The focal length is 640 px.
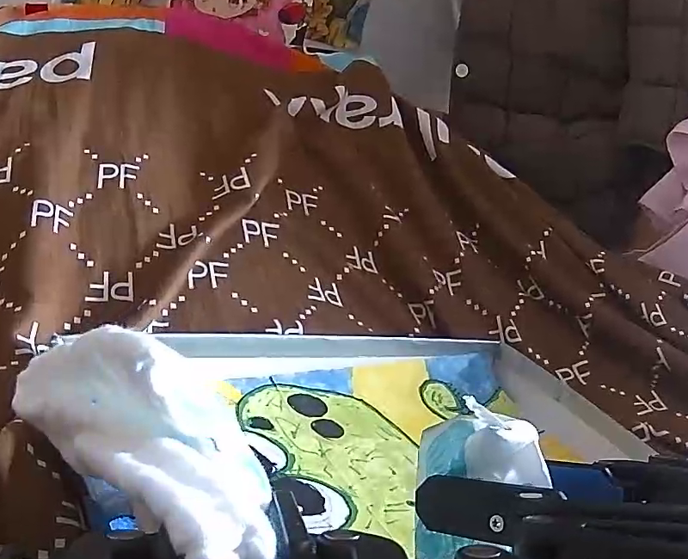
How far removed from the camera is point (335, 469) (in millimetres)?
335

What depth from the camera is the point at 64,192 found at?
425mm

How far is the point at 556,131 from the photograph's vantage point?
2.725ft

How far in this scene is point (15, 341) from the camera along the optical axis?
32.1 cm

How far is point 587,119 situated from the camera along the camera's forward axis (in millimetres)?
820

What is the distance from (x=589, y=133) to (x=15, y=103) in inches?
26.90

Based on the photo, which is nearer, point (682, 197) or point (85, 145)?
point (85, 145)

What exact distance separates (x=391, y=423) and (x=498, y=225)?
0.30m

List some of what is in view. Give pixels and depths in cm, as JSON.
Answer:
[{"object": "dark quilted jacket", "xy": [571, 19], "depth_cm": 81.5}, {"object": "shallow grey-rimmed tray", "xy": [554, 402], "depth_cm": 45.9}, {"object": "brown duvet", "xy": [54, 210], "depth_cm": 40.5}]

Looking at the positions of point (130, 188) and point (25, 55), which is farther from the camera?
point (25, 55)

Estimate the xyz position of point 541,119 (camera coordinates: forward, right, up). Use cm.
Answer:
(85.5, 28.0, 22.6)

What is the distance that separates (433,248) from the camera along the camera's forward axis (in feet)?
1.97

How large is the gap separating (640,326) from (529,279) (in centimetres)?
11.8

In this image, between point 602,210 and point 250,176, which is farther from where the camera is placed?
point 602,210

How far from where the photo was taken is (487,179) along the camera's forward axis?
66.1cm

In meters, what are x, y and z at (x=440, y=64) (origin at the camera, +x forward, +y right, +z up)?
(1.205, 0.198, 0.419)

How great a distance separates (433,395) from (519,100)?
0.58m

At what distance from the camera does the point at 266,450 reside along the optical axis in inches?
13.07
